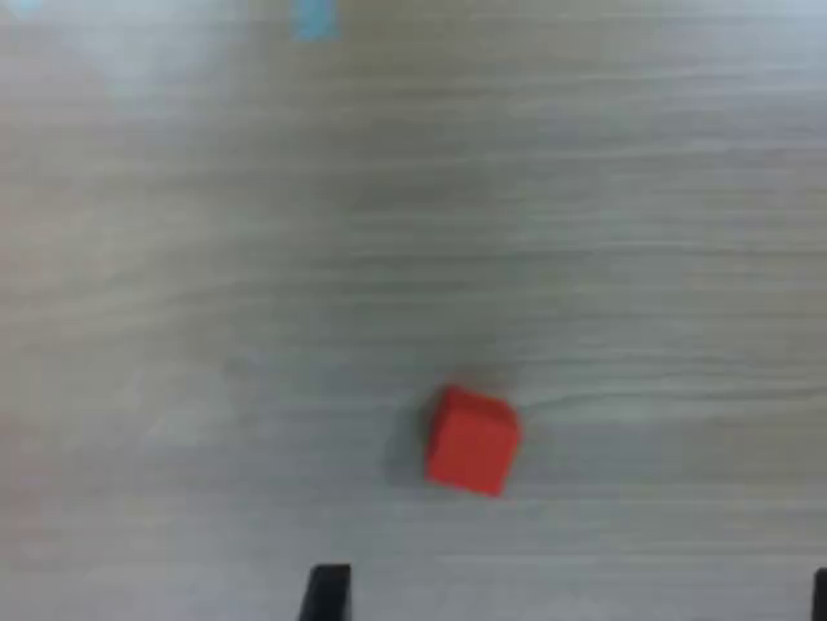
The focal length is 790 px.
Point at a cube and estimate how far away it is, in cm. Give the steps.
Location: (474, 439)
Endpoints: (458, 486), (487, 396)
Size in pixels = √((487 − 458)² + (486 − 396)²) = 95 px
Real size ≈ 3.3 cm
Depth = focal length × real size ÷ size in pixels = 790 × 3.3 ÷ 95 = 27.4 cm
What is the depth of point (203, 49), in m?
0.247
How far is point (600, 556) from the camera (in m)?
0.298
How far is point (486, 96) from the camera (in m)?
0.253
